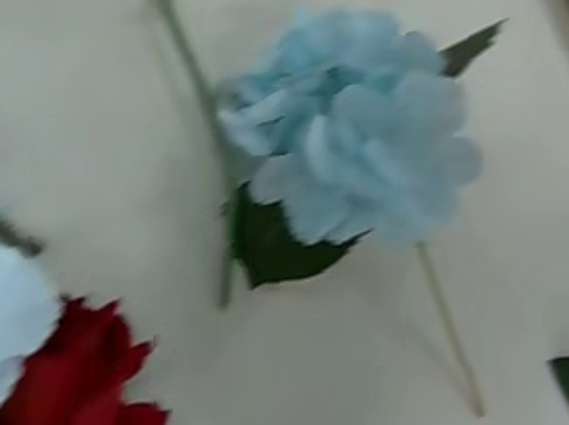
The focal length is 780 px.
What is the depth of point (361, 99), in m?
0.363
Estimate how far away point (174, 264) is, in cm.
38.4
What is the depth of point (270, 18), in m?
0.468
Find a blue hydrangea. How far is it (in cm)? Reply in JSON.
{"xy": [345, 124], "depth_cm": 35.9}
